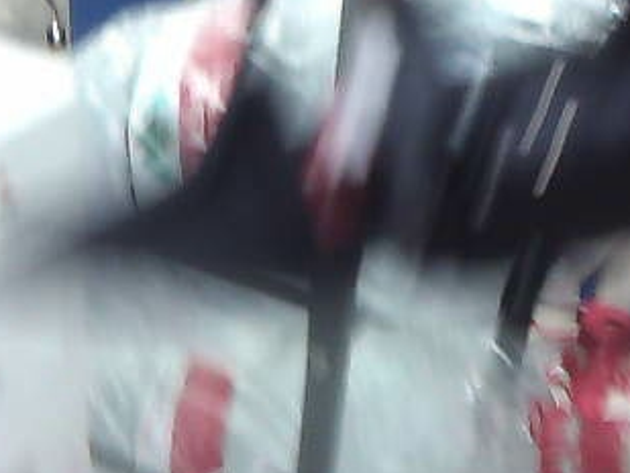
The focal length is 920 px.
Pick the farther one: the point at (443, 215) or the point at (21, 290).
The point at (21, 290)

Pick the farther one: the point at (17, 323) or the point at (151, 192).
The point at (17, 323)

Pick the farther one: the point at (190, 131) or the point at (221, 290).
The point at (190, 131)

At what distance from the camera does the point at (533, 261) appear?
203 millimetres

Estimate, in the real 3D scene, the distance from the point at (443, 215) to the point at (17, 323).
186 millimetres

